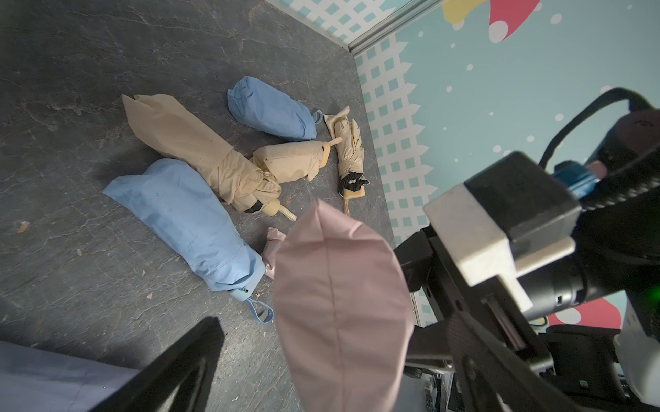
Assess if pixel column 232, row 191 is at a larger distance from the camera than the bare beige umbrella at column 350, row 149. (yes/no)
No.

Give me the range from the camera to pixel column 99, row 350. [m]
Looking through the camera, pixel column 99, row 350 is about 0.209 meters away.

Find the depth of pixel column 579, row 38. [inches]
The camera is separated from pixel column 579, row 38 by 19.5 inches.

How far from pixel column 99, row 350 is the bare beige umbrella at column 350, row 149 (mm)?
Measured in 3D, the distance from the bare beige umbrella at column 350, row 149 to pixel column 99, row 350 is 483 millimeters.

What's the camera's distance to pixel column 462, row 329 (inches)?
Looking through the camera, pixel column 462, row 329 is about 3.4 inches away.

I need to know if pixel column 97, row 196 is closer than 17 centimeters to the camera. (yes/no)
No.

